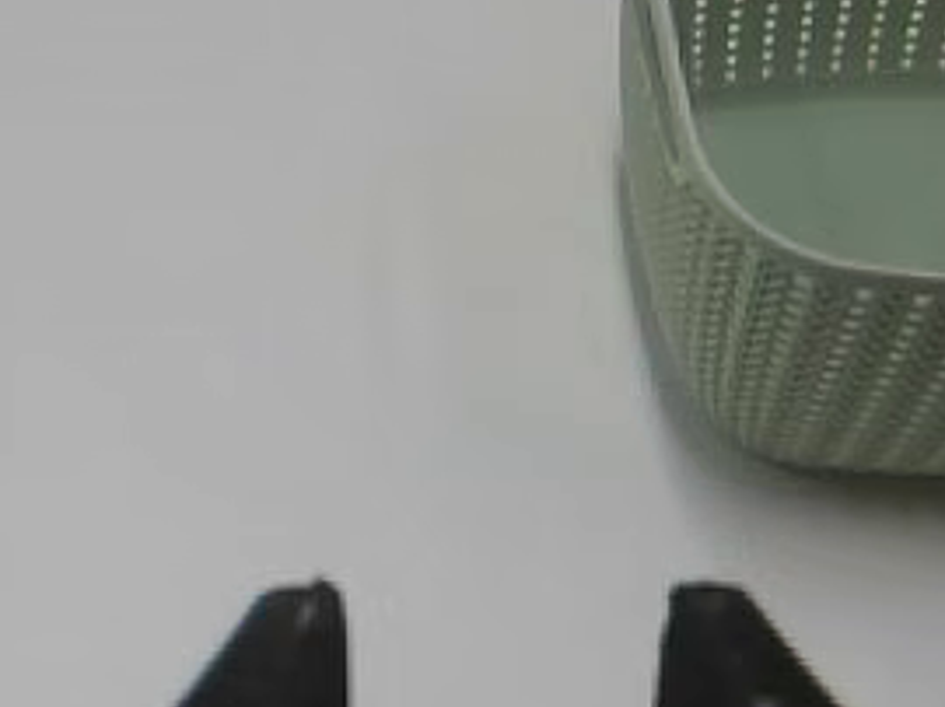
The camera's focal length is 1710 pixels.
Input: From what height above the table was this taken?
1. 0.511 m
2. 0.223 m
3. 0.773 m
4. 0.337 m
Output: 4
